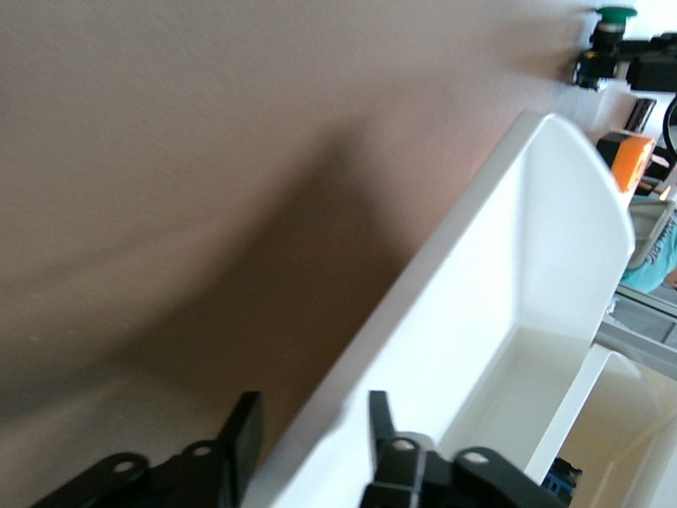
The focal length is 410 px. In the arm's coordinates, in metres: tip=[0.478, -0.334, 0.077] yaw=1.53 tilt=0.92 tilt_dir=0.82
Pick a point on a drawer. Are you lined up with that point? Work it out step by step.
Drawer: at (529, 243)
Going straight down, the gripper lands at: (202, 310)
Offset right in the picture ≈ 0.185 m
Offset up in the picture ≈ -0.007 m, ignoring height (the point only appears above the landing spot because of the viewpoint)
Picture right, in the arm's axes = (cos(yaw), sin(yaw)) = (cos(1.53), sin(1.53)) = (0.041, 0.999)
Picture up, in the arm's axes = (-sin(yaw), cos(yaw)) = (-0.999, 0.041)
Move = offset right × picture right + offset up × picture up = 0.185 × (0.041, 0.999) + (-0.007) × (-0.999, 0.041) = (0.015, 0.185) m
New position = tip + move = (0.478, -0.334) + (0.015, 0.185) = (0.493, -0.149) m
Length of the move = √(0.015² + 0.185²) = 0.186 m
Lined up (within 0.02 m)? 0.186 ≥ 0.02, so no
